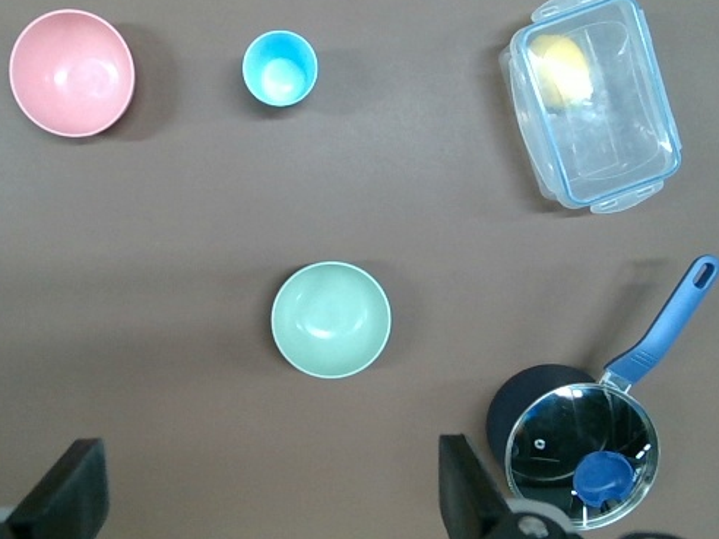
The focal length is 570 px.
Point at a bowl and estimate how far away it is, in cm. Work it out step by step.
Position in the image: (72, 73)
Endpoints: (71, 9), (71, 136)
Apparent size = 136 - 9 = 127 px
Physical size ≈ 13.9 cm
Distance = focal length · physical size / apparent size = 570 · 13.9 / 127 = 62.4 cm
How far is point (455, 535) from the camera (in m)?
0.131
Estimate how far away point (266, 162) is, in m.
0.670
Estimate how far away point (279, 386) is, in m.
0.699
